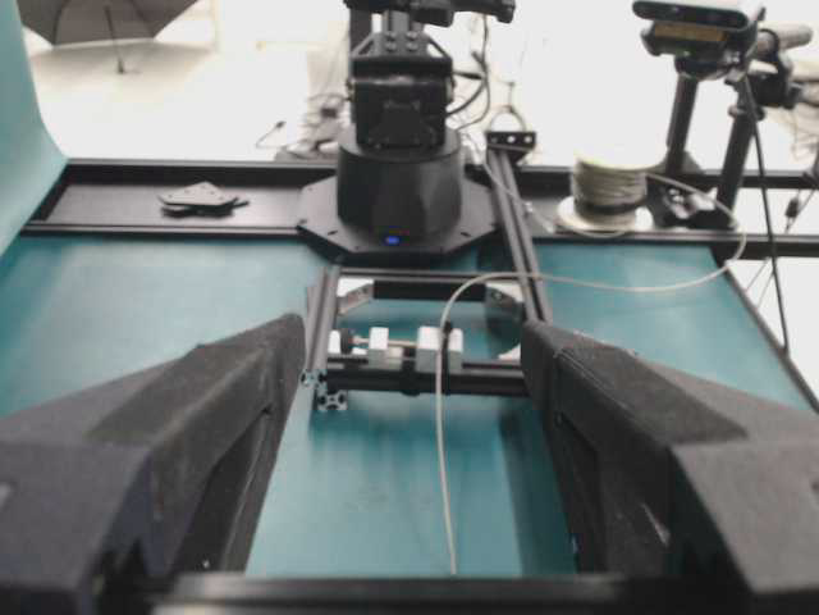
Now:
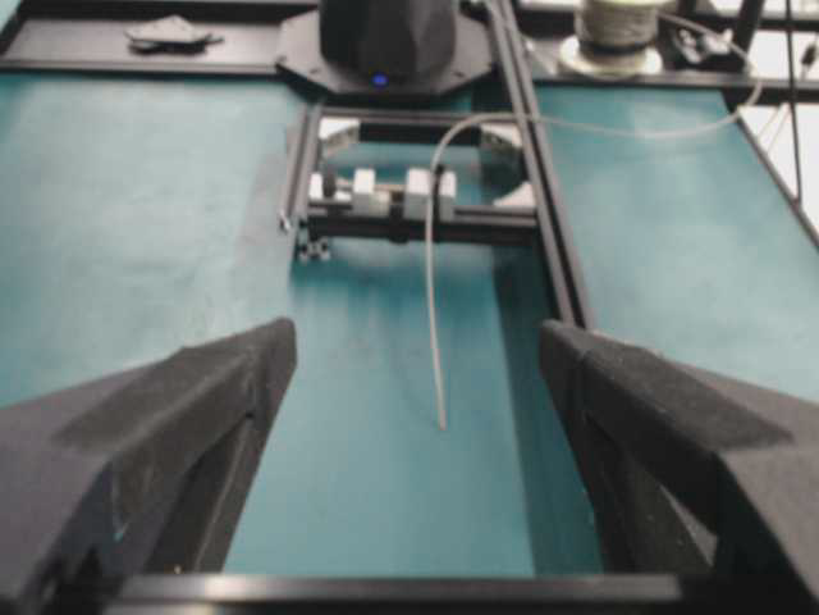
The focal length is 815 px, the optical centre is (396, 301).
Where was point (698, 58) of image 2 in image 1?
[686, 214]
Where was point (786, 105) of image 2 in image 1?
[770, 259]
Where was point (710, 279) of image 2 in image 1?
hidden
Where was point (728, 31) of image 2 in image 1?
[713, 189]
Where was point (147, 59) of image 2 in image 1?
[178, 222]
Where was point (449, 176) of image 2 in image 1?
[457, 332]
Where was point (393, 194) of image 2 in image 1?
[405, 349]
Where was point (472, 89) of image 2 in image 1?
[478, 248]
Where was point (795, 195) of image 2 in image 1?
[782, 345]
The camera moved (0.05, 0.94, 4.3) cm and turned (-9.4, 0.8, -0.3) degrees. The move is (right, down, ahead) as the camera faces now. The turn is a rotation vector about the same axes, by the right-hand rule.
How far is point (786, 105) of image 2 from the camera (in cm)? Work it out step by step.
Match in image 1: (770, 259)
Lens distortion: small
Corrected for the turn = (770, 259) rotated by (9.4, -0.8, 0.3) degrees = (765, 125)
Parallax in x = 765 − 786 = -21 px
Pixels from centre = 765 − 396 = 369 px
Depth = (focal length × move right − pixels from centre × move ahead) / parallax = (815 × 0.05 − 369 × 4.3) / (-21) = (40.75 − 1586.7) / (-21) = -1545.95 / (-21) = 73.6 cm
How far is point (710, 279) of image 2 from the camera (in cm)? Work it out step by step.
Match in image 1: hidden, so can't triangulate
Depth ≈ 54.5 cm
